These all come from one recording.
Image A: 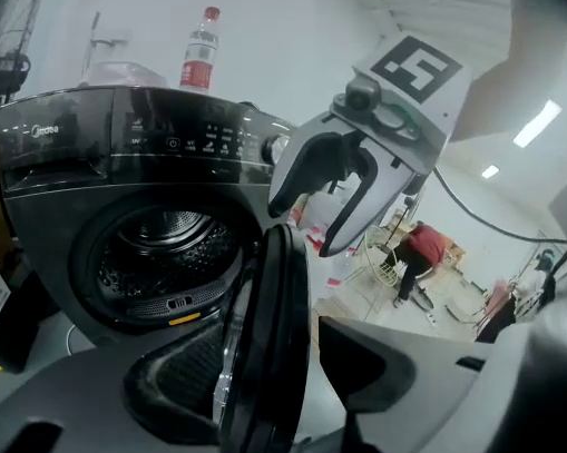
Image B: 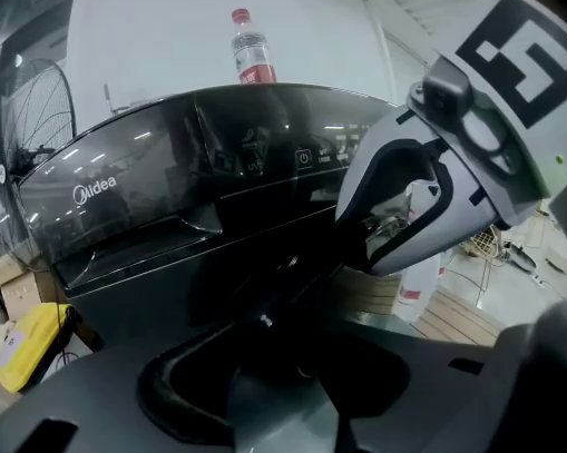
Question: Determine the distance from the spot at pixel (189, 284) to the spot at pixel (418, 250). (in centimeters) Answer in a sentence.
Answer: That's roughly 20.0 centimetres.

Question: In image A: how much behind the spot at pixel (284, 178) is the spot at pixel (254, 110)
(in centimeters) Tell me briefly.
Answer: About 12.2 centimetres further away.

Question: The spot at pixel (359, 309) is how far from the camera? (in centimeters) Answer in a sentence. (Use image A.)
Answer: The depth is 137.3 centimetres.

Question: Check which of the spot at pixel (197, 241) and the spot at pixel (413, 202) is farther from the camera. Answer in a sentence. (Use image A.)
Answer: I'd go with the spot at pixel (413, 202).

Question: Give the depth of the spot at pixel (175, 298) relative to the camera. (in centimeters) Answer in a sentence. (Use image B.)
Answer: That's 14.9 centimetres.

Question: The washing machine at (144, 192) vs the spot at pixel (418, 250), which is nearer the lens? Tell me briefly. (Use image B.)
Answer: Closer: the spot at pixel (418, 250)

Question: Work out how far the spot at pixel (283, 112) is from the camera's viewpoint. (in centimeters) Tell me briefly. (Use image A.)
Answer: 107.2 centimetres, roughly.

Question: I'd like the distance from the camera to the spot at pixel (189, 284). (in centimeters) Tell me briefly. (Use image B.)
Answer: Around 15.3 centimetres.

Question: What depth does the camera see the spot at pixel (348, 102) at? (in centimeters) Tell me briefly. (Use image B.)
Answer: 17.8 centimetres or so.

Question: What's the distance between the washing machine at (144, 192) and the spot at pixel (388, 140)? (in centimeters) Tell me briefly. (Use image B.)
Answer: About 19.6 centimetres apart.

